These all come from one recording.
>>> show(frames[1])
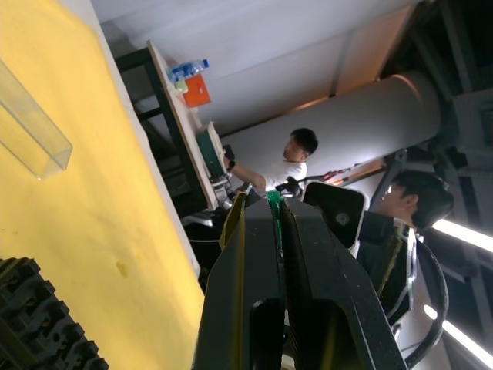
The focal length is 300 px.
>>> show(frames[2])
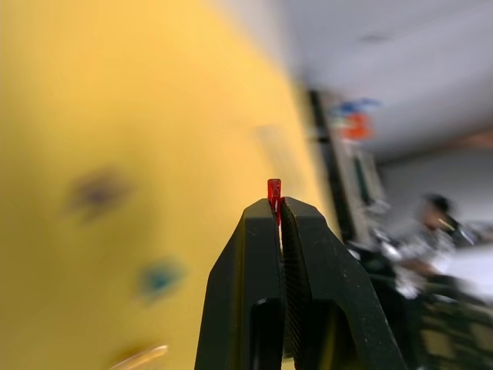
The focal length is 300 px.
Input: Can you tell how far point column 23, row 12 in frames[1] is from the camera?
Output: 0.317 m from the camera.
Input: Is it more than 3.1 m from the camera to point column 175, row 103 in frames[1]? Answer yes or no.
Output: no
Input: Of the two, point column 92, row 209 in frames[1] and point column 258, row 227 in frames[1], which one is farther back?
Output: Point column 92, row 209 in frames[1], by depth.
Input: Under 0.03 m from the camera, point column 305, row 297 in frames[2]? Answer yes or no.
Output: no
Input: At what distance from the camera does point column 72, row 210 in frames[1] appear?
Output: Roughly 0.261 m from the viewpoint.
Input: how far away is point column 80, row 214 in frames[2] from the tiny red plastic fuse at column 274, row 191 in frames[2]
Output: Approximately 0.096 m.
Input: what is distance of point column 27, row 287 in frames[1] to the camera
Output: Its depth is about 0.152 m.
